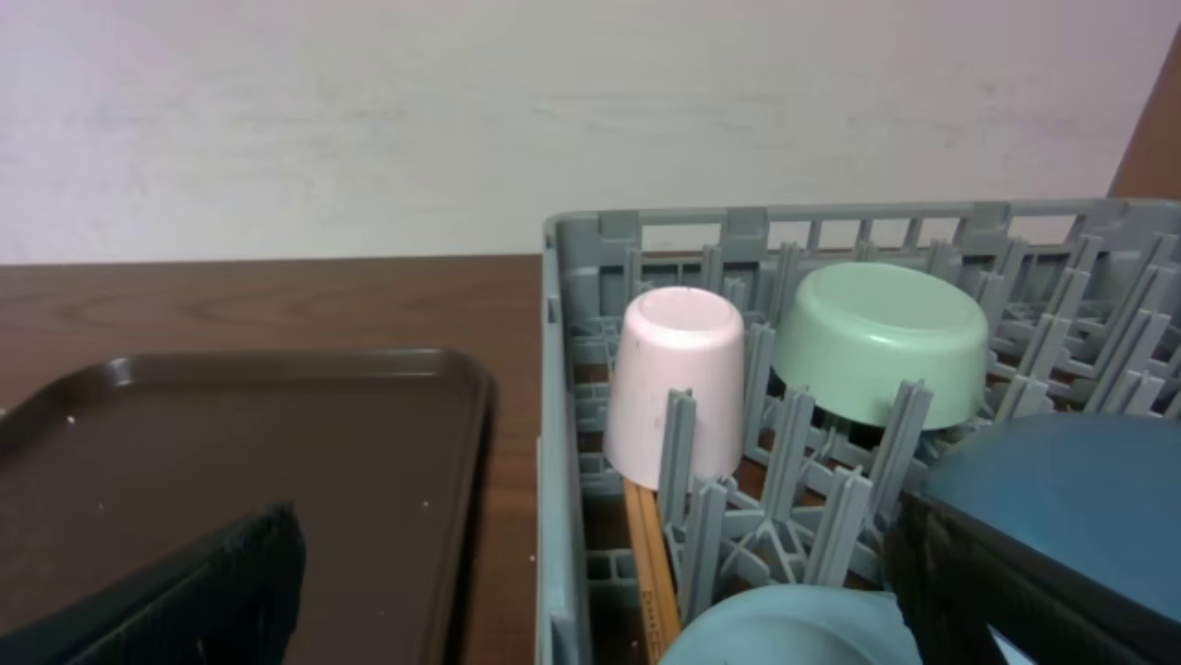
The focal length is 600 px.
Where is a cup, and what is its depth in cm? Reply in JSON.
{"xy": [678, 353], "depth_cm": 26.4}
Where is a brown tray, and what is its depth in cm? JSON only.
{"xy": [161, 442], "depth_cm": 36.7}
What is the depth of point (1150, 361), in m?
0.384
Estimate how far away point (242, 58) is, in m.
0.525
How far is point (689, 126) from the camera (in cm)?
56.0
